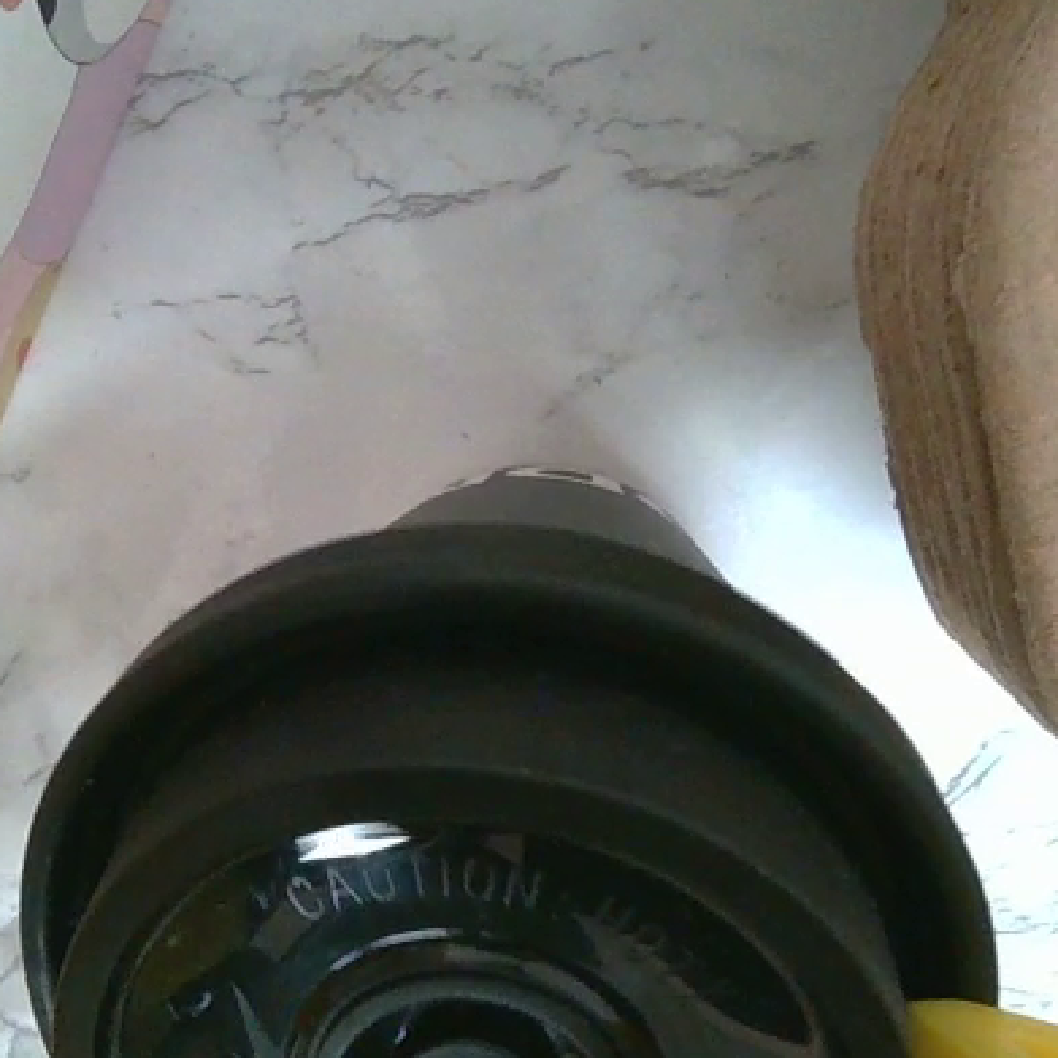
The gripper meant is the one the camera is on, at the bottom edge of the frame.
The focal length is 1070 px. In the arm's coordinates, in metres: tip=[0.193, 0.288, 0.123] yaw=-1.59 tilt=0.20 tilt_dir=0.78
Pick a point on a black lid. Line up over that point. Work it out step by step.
Black lid: at (499, 983)
Spot straight below the gripper: (434, 1044)
Gap right in the picture ≈ 0.007 m
Gap up in the picture ≈ 0.015 m
Picture right, in the arm's axes = (cos(yaw), sin(yaw)) = (cos(-1.59), sin(-1.59)) = (-0.019, -1.000)
Picture up, in the arm's axes = (-sin(yaw), cos(yaw)) = (1.000, -0.019)
Move = gap right × picture right + gap up × picture up = 0.007 × (-0.019, -1.000) + 0.015 × (1.000, -0.019) = (0.015, -0.007) m
New position = tip + move = (0.193, 0.288) + (0.015, -0.007) = (0.208, 0.281) m
Length of the move = √(0.015² + (-0.007)²) = 0.017 m
Already lined up (within 0.02 m)? 0.017 < 0.02, so yes
